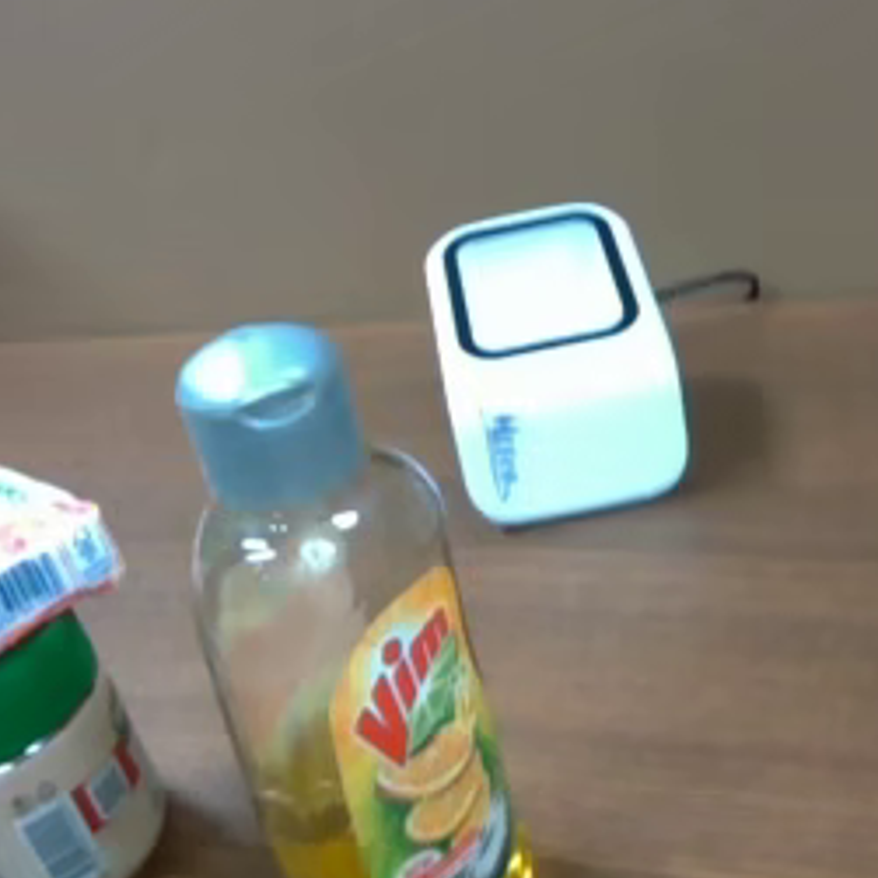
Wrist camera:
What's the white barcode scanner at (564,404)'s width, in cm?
8.7cm
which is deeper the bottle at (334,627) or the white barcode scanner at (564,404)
The white barcode scanner
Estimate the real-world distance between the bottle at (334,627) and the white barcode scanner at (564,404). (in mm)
228mm
